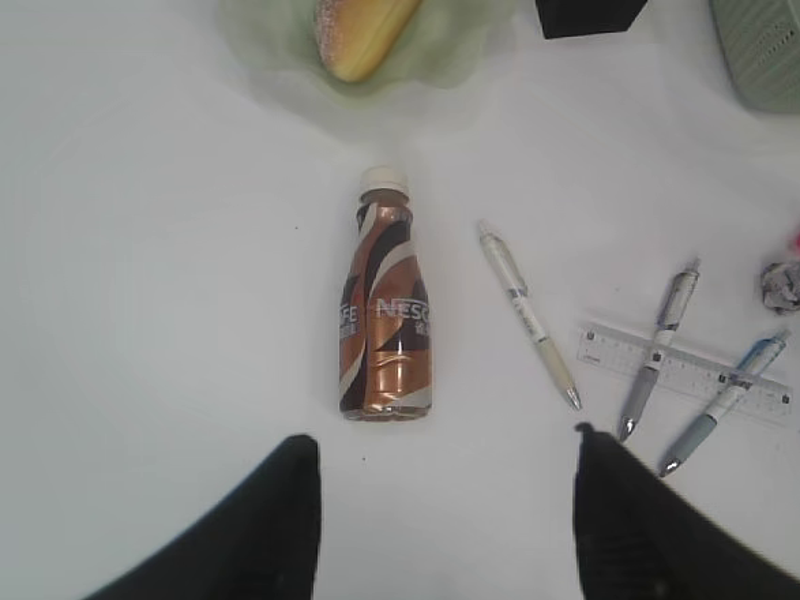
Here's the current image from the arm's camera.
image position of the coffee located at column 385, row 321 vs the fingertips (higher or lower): higher
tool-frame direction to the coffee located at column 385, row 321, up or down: down
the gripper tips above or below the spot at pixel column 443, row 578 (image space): above
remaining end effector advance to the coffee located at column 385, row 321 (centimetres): 26.9
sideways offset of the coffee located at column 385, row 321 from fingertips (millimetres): 36 to the left
